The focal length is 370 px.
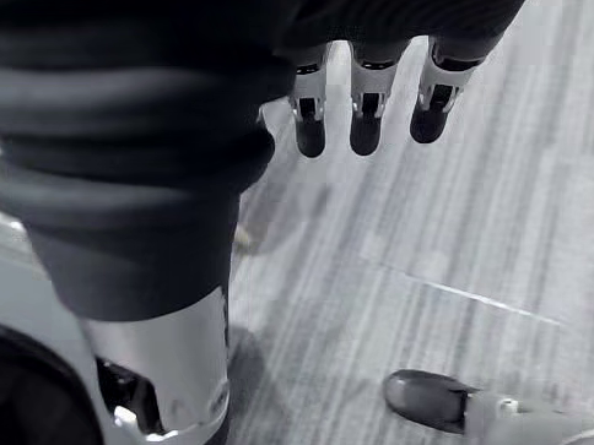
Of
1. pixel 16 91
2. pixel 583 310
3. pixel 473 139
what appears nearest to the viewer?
pixel 16 91

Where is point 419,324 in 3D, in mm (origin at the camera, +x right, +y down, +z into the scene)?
(193, 161, 579)

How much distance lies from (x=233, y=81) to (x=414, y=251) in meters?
0.614

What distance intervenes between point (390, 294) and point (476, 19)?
0.574 m

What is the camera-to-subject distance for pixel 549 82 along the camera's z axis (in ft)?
2.176

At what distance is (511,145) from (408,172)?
0.184m

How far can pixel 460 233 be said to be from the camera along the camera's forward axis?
0.611 m

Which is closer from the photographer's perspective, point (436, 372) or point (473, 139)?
point (436, 372)

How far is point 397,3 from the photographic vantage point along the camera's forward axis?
0.207ft

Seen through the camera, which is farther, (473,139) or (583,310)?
(473,139)

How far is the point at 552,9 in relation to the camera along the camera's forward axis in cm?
71.9

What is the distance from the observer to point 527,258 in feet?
1.855

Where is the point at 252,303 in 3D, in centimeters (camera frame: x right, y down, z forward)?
(-8.1, 14.8, 68.5)

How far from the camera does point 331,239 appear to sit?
0.680m

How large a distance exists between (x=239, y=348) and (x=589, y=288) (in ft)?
1.834

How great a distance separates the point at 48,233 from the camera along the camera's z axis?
4.7 cm

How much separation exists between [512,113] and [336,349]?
0.530 meters

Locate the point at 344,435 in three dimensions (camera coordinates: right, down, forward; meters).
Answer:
(0.071, 0.318, 0.556)

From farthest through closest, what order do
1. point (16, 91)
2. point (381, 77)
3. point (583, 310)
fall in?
point (583, 310), point (381, 77), point (16, 91)

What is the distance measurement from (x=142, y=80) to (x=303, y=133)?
12.8cm

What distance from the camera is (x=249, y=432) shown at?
23.70 inches

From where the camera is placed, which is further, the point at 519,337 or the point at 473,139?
the point at 473,139

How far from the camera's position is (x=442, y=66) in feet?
0.383
